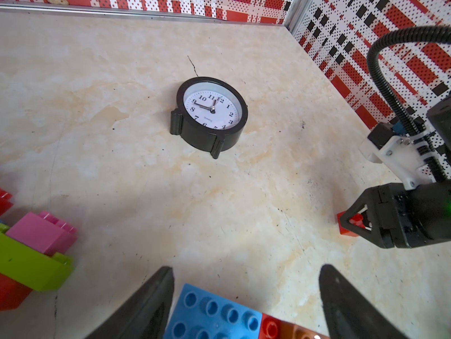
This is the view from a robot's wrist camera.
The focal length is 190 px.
Using the gripper's own axes, the move from the fingertips to the joined blocks at x=215, y=311 is 2.1 cm left, 5.6 cm down and 1.4 cm forward.
